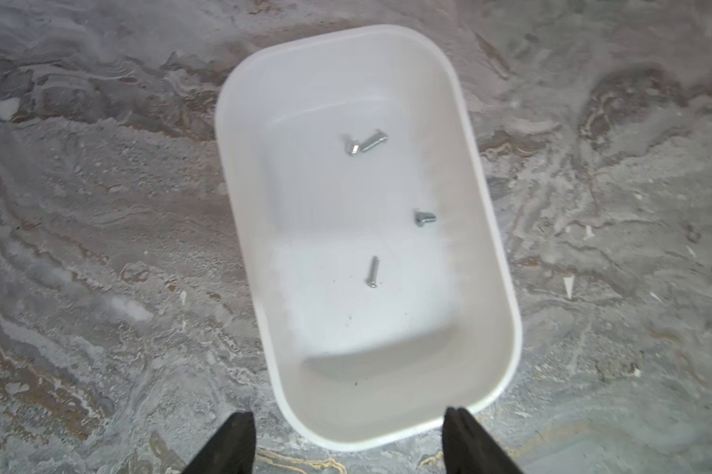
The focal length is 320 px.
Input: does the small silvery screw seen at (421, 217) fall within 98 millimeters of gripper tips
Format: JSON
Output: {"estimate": false}
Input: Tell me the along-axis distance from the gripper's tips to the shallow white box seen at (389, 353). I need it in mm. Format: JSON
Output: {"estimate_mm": 127}
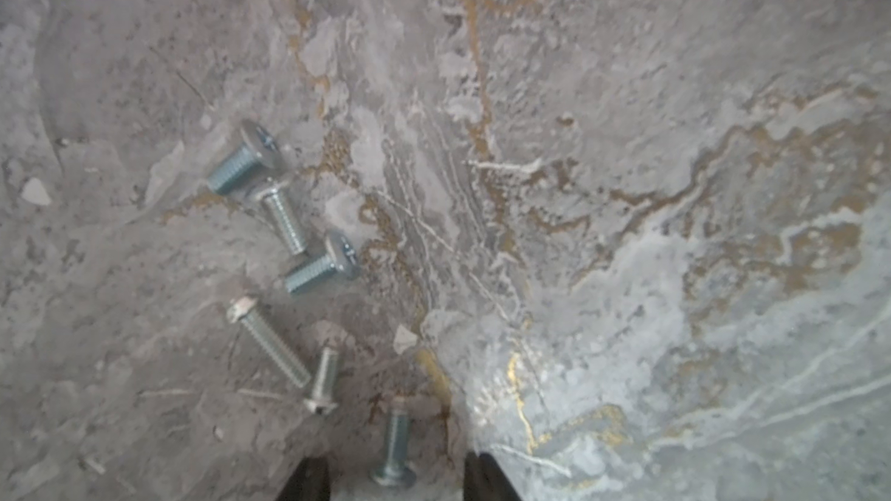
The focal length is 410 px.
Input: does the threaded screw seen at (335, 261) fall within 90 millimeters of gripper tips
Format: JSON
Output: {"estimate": true}
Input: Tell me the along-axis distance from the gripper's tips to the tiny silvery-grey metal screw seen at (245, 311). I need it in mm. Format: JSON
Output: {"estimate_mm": 6}
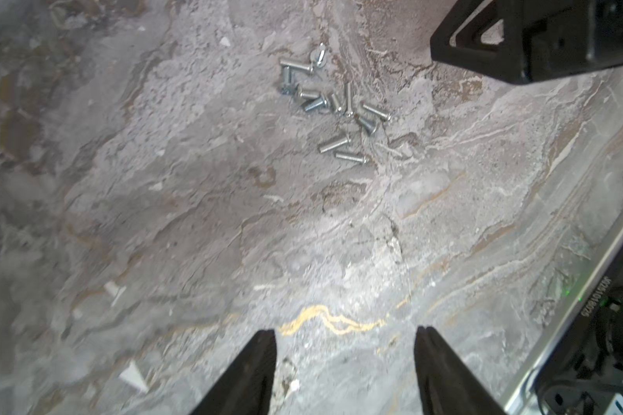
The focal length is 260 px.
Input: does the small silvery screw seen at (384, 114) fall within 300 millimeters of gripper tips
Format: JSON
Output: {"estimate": true}
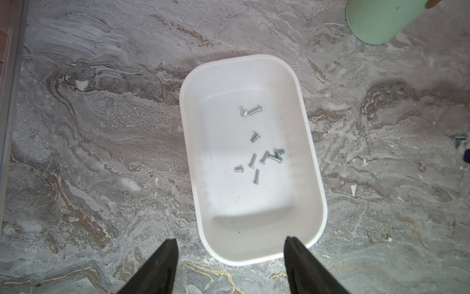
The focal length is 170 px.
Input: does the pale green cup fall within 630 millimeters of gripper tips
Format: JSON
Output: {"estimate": true}
